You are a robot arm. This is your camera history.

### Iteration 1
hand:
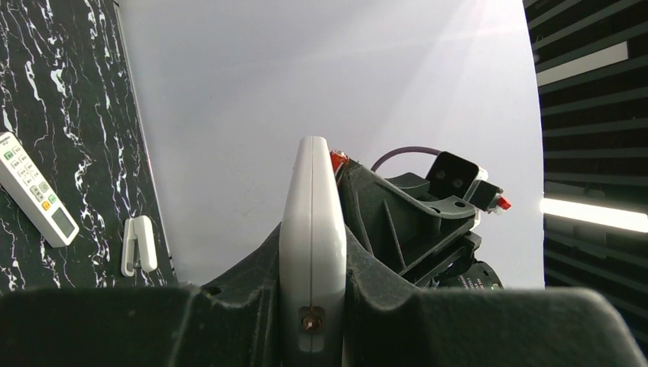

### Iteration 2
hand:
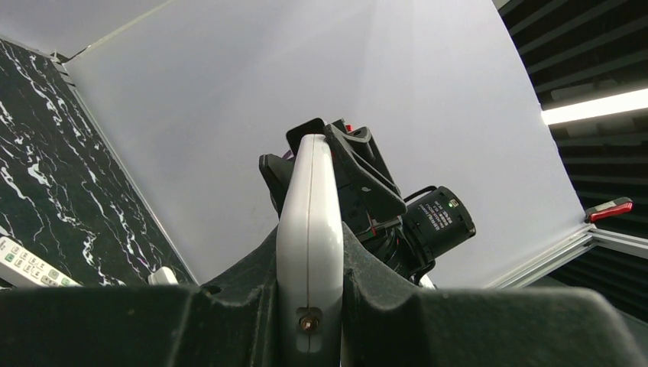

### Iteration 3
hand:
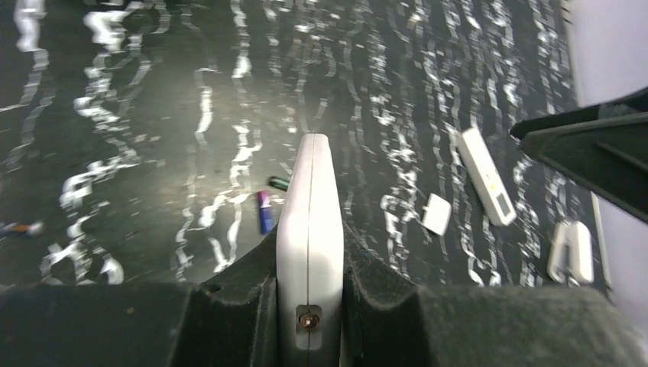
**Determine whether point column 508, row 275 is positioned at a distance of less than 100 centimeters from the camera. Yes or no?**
Yes

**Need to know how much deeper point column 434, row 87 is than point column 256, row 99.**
Roughly 13.6 centimeters

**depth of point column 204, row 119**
Roughly 32.5 centimeters

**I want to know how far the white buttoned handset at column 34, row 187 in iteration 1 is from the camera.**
Roughly 38.3 centimeters

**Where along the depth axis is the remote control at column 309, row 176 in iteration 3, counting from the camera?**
Roughly 11.5 centimeters

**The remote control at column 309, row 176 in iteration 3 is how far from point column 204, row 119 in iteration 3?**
Roughly 24.4 centimeters

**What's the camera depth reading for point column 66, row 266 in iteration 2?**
Roughly 46.9 centimeters

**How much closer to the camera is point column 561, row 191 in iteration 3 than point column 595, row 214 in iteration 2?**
24.8 centimeters

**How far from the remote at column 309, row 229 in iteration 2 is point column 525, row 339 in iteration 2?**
Roughly 5.5 centimeters

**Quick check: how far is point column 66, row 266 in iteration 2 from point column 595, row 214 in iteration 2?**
Roughly 116.0 centimeters

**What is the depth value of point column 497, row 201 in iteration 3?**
Roughly 50.4 centimeters

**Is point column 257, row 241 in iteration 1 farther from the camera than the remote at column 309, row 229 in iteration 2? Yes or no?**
Yes

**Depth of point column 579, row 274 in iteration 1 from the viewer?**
Roughly 240.8 centimeters

